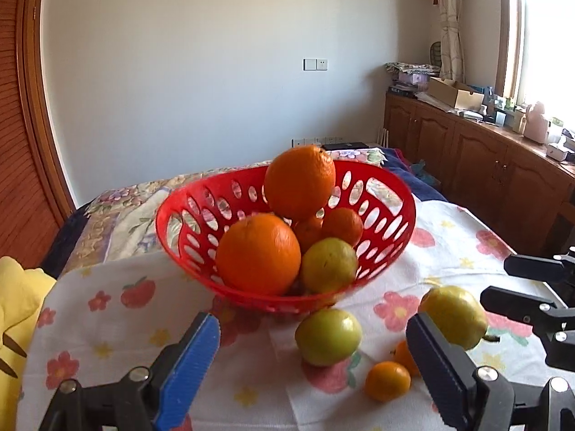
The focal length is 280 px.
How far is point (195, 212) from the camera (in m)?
0.293
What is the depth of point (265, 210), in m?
0.357
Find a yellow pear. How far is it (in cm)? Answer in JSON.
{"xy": [453, 318], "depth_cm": 20.8}
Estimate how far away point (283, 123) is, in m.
1.855
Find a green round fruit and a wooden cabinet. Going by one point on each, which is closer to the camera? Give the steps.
Green round fruit: at (328, 337), depth: about 20.4 cm
Wooden cabinet: at (489, 168), depth: about 123.4 cm
Depths: 20.4 < 123.4
Answer: green round fruit
